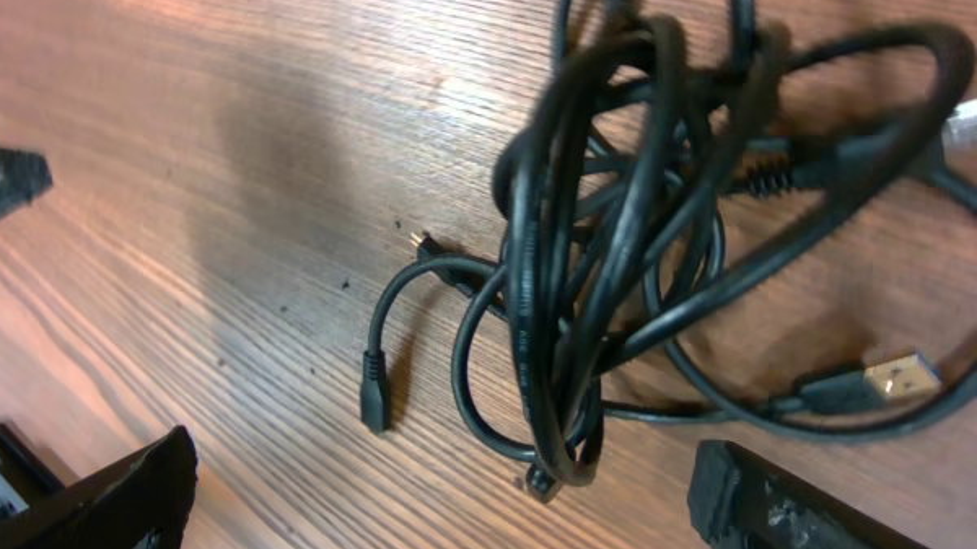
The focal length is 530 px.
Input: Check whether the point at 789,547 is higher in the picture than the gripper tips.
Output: No.
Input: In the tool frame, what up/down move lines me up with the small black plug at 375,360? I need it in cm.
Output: 6.3 cm down.
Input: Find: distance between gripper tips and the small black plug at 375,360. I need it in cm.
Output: 14.4 cm.
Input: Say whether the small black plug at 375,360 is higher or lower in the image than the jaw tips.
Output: Higher.
